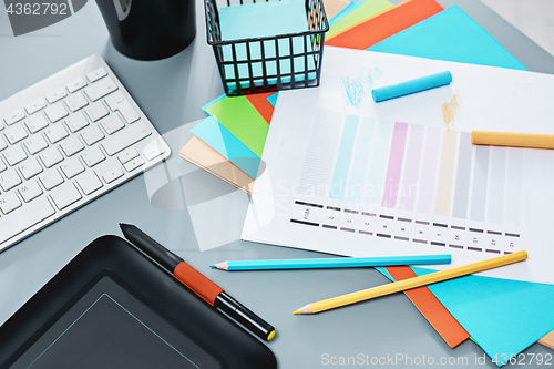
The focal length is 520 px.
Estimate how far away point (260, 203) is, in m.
0.400
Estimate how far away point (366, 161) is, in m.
0.413
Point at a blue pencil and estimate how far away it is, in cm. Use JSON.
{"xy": [330, 263], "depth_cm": 37.7}
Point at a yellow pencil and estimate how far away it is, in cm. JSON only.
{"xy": [410, 283], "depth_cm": 36.8}
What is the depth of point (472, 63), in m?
0.456
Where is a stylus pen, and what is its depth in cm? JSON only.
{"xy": [198, 283], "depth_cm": 37.0}
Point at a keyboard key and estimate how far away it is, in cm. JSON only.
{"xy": [125, 137], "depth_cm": 42.3}
